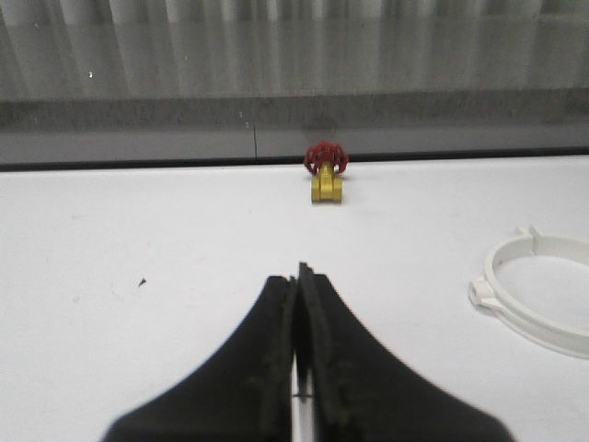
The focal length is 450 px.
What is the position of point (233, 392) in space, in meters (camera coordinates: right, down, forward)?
(-0.009, 0.029, 0.067)

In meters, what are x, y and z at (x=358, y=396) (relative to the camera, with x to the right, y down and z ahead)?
(0.009, 0.028, 0.066)

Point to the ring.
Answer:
(537, 295)

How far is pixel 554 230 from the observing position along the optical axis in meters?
0.43

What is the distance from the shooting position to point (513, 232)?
43.3 centimetres

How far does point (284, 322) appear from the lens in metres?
0.10

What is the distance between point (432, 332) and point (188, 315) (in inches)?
7.16

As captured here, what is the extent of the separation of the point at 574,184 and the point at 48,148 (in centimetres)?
63.1

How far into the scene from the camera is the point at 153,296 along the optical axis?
36.8cm

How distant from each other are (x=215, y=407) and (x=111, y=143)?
56.6 centimetres

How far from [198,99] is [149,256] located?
213 mm

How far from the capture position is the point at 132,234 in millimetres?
450

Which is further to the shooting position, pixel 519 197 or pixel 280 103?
pixel 280 103

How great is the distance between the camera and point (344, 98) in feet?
1.77

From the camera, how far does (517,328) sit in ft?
1.06

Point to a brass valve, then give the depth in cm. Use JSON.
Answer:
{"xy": [327, 180], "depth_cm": 49.1}

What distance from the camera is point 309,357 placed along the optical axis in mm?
93

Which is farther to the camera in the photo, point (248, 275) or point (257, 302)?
point (248, 275)

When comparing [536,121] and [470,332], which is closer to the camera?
[470,332]
